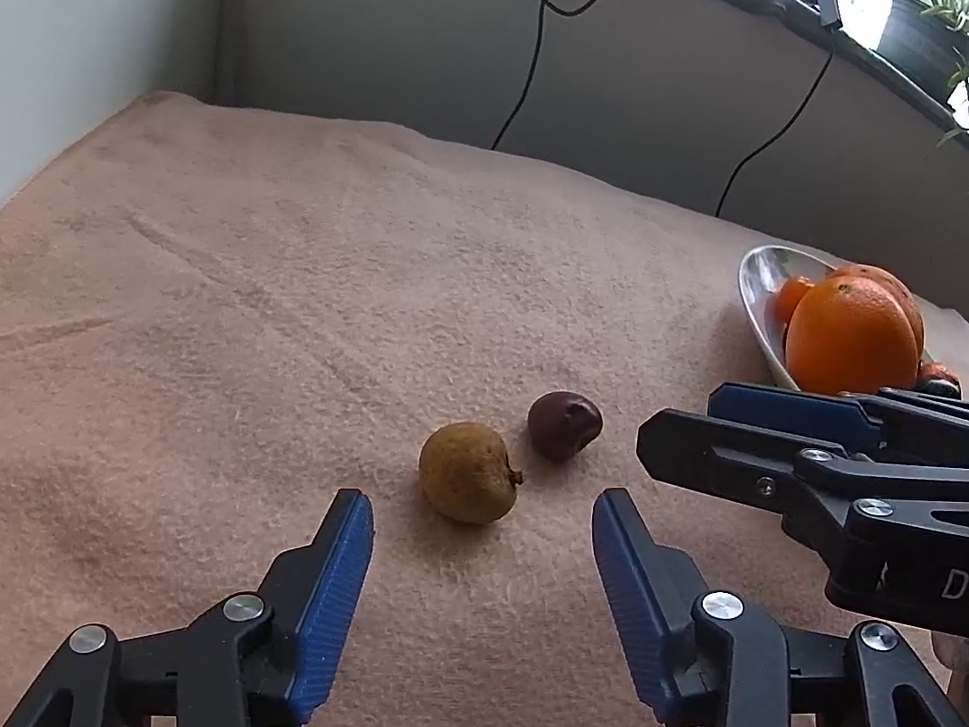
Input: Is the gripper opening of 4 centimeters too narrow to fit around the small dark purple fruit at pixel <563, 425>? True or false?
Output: false
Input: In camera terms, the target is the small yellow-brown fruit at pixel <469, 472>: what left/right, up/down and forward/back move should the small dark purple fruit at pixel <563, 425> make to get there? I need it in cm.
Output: left 3 centimeters, down 1 centimeter, back 3 centimeters
